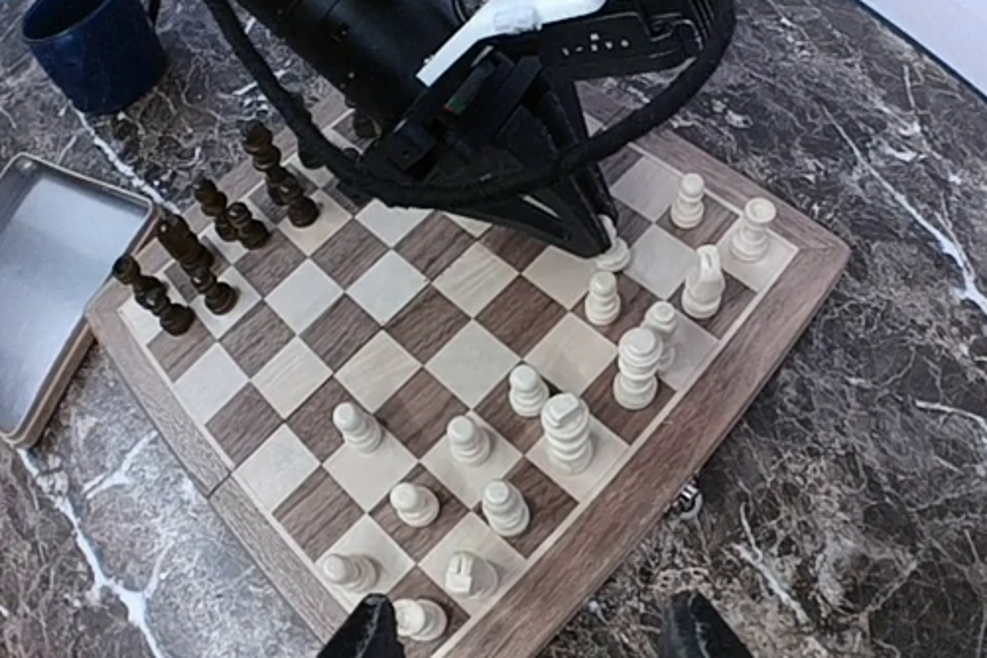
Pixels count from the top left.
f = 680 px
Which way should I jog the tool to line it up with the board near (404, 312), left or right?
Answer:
Left
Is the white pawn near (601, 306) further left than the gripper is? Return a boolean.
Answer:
False
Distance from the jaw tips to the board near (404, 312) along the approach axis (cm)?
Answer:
20.5 cm
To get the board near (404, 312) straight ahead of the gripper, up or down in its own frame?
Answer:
Down
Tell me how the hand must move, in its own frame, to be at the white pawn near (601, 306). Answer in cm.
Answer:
3.0 cm to the right, 4.6 cm down, 19.3 cm forward
